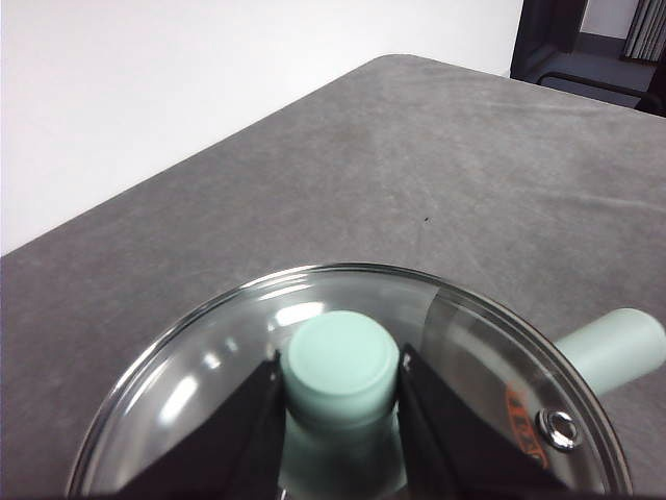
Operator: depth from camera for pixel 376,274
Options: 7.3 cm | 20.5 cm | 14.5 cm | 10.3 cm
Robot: 20.5 cm
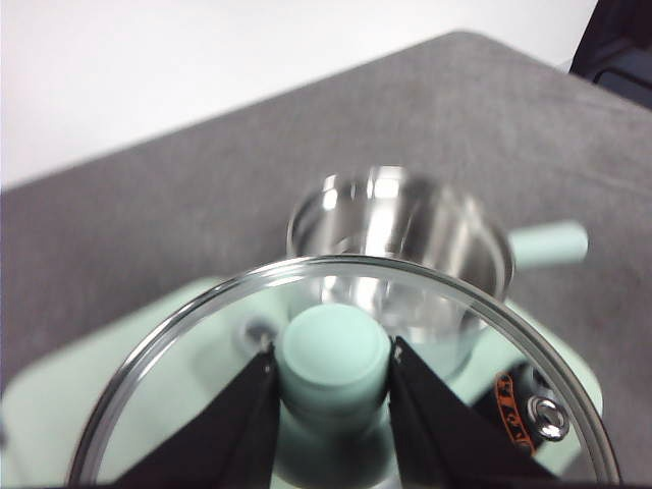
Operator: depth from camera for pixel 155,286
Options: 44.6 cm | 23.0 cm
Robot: 44.6 cm
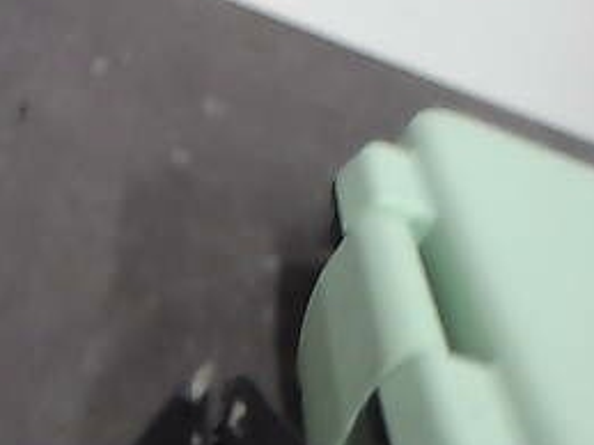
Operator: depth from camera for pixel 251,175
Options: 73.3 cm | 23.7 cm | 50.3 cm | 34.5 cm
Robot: 50.3 cm
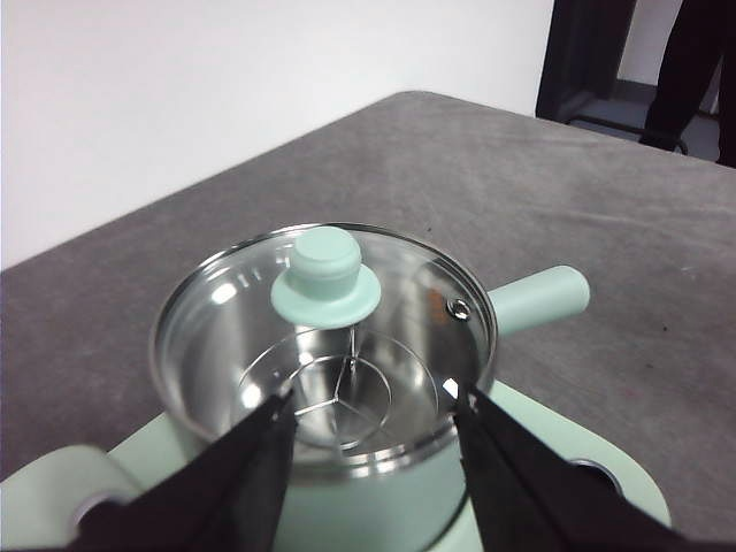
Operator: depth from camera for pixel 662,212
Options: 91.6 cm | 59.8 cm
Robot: 59.8 cm
